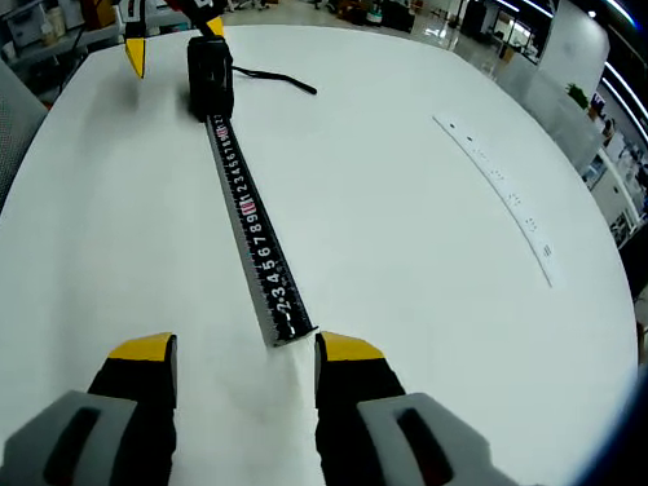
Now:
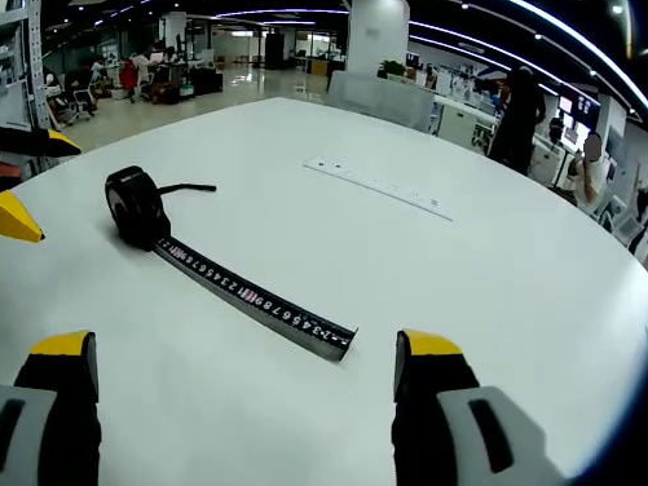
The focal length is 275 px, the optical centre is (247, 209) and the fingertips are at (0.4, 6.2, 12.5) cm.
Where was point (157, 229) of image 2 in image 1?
[218, 104]
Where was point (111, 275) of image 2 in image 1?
[153, 130]
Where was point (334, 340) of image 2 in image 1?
[285, 319]
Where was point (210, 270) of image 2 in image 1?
[234, 162]
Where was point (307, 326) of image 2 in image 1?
[273, 279]
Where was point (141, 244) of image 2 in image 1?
[198, 113]
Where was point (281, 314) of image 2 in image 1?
[259, 247]
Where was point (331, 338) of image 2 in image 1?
[285, 314]
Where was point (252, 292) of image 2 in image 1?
[253, 205]
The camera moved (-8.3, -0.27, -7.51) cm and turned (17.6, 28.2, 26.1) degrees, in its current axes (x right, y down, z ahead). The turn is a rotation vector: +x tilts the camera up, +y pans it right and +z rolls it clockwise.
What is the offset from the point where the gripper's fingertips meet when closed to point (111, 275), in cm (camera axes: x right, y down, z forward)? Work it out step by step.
In image 1: (153, 130)
Lens distortion: significant, but it mostly cancels in the depth
Without the rotation = (153, 130) rotated by (-17.6, -28.2, -26.1) degrees = (-58, 309)
Parallax in x = -58 − 111 = -169 px
Pixels from centre = -58 − 247 = -305 px
Depth = (focal length × move right − pixels from centre × move ahead) ÷ parallax = (275 × (-8.3) − (-305) × (-7.51)) ÷ (-169) = (-2282.5 − 2290.55) ÷ (-169) = -4573.05 ÷ (-169) = 27.1 cm
Right of the camera ≈ -15.0 cm
Down from the camera ≈ 7.3 cm
Offset = (right, down, depth) − fingertips = (-15.0, 7.3, 27.1) − (0.4, 6.2, 12.5) = (-15.4, 1.1, 14.6) cm
Would the fingertips close on that exact spot? no
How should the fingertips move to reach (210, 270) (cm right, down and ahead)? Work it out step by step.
In image 1: (234, 162)
Lens distortion: small
Without the rotation = (234, 162) rotated by (-17.6, -28.2, -26.1) degrees = (83, 293)
Parallax in x = 83 − 210 = -127 px
Pixels from centre = 83 − 247 = -164 px
Depth = (focal length × move right − pixels from centre × move ahead) ÷ parallax = (275 × (-8.3) − (-164) × (-7.51)) ÷ (-127) = (-2282.5 − 1231.64) ÷ (-127) = -3514.14 ÷ (-127) = 27.7 cm
Right of the camera ≈ -3.9 cm
Down from the camera ≈ 6.3 cm
Offset = (right, down, depth) − fingertips = (-3.9, 6.3, 27.7) − (0.4, 6.2, 12.5) = (-4.3, 0.1, 15.2) cm
Would the fingertips close on that exact spot? no
